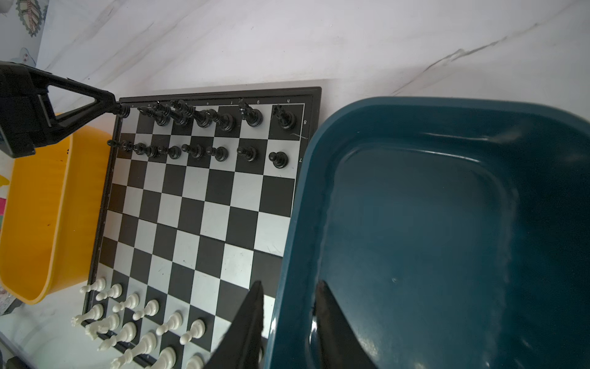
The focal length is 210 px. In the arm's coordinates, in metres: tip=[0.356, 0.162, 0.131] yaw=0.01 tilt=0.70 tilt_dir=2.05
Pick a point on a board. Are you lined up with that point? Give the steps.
Board: at (191, 229)
Spot straight below the gripper: (327, 247)
Error right in the image ~ -0.156 m
Error up in the image ~ 0.014 m
Image right, in the arm's axes = (cos(yaw), sin(yaw)) = (cos(0.01), sin(0.01)) = (1.000, 0.010)
Image up, in the arm's axes = (-sin(yaw), cos(yaw)) = (-0.010, 1.000)
Move = error right * image right + error up * image up = -0.156 * (1.000, 0.010) + 0.014 * (-0.010, 1.000) = (-0.156, 0.012) m
Target = tip + move = (0.356, 0.162) + (-0.156, 0.012) = (0.200, 0.174) m
Distance to move = sqrt((-0.156)**2 + 0.012**2) = 0.156 m
Lined up (within 0.02 m)? 0.156 >= 0.02, so no
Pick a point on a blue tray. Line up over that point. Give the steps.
Blue tray: at (439, 227)
Spot straight below the gripper: (327, 247)
Error right in the image ~ 0.092 m
Error up in the image ~ 0.020 m
Image right, in the arm's axes = (cos(yaw), sin(yaw)) = (cos(0.01), sin(0.01)) = (1.000, 0.010)
Image up, in the arm's axes = (-sin(yaw), cos(yaw)) = (-0.010, 1.000)
Move = error right * image right + error up * image up = 0.092 * (1.000, 0.010) + 0.020 * (-0.010, 1.000) = (0.092, 0.021) m
Target = tip + move = (0.356, 0.162) + (0.092, 0.021) = (0.448, 0.183) m
Distance to move = sqrt(0.092**2 + 0.021**2) = 0.094 m
Lined up before moving (within 0.02 m)? 0.094 >= 0.02, so no
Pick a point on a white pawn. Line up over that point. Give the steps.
White pawn: at (95, 313)
Spot straight below the gripper: (327, 247)
Error right in the image ~ -0.312 m
Error up in the image ~ -0.094 m
Image right, in the arm's axes = (cos(yaw), sin(yaw)) = (cos(0.01), sin(0.01)) = (1.000, 0.010)
Image up, in the arm's axes = (-sin(yaw), cos(yaw)) = (-0.010, 1.000)
Move = error right * image right + error up * image up = -0.312 * (1.000, 0.010) + (-0.094) * (-0.010, 1.000) = (-0.311, -0.097) m
Target = tip + move = (0.356, 0.162) + (-0.311, -0.097) = (0.045, 0.065) m
Distance to move = sqrt((-0.311)**2 + (-0.097)**2) = 0.326 m
Lined up before moving (within 0.02 m)? 0.326 >= 0.02, so no
